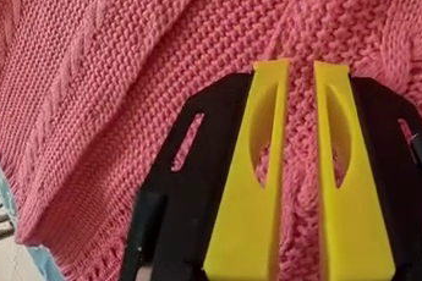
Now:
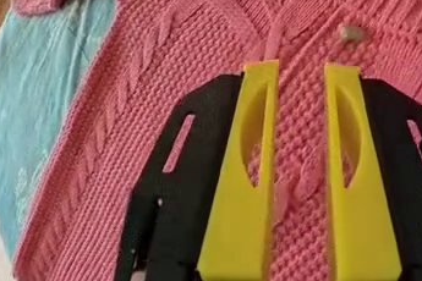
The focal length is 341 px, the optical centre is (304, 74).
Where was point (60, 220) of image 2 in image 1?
[3, 41]
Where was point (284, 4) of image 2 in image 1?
out of view
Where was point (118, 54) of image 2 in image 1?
out of view
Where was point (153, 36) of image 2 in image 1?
out of view
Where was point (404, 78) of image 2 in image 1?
out of view
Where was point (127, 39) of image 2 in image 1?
out of view
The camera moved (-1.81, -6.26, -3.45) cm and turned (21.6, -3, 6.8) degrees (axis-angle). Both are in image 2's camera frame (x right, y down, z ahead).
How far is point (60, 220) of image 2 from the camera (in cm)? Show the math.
In image 1: (3, 41)
Lens distortion: too large to triangulate
Depth by eye ≈ 32.0 cm
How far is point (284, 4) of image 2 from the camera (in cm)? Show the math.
In image 1: out of view, so can't triangulate
Depth by eye ≈ 27.0 cm
